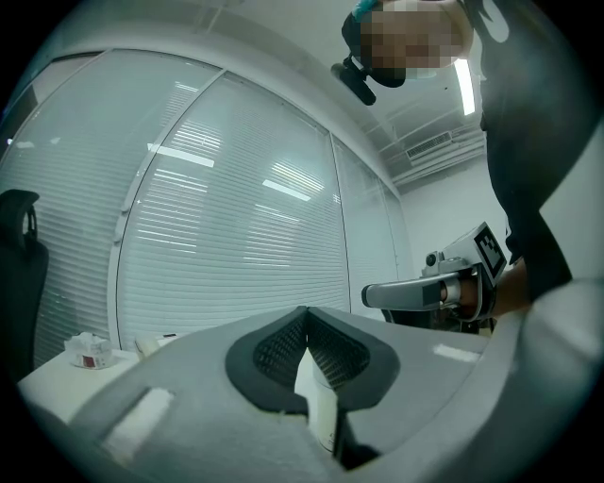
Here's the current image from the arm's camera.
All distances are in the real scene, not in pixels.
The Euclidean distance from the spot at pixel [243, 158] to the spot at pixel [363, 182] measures 132.3 cm.
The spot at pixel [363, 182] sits 147.0 cm from the camera.
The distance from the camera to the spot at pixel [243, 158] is 60.7 cm.
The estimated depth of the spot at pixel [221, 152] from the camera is 53.6 cm.
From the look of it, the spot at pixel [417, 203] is 244.5 cm from the camera.
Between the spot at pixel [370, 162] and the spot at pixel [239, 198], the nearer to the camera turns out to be the spot at pixel [239, 198].
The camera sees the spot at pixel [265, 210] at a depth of 63.8 cm.
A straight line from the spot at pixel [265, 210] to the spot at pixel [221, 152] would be 34.9 cm long.
